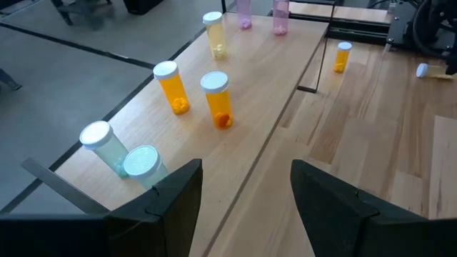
Q1. Which is closer to the manipulator's fingertips, the translucent orange bottle near (x=166, y=71) or the yellow medicine bottle near (x=215, y=81)?
[1] the yellow medicine bottle
[2] the translucent orange bottle
A1. [1] the yellow medicine bottle

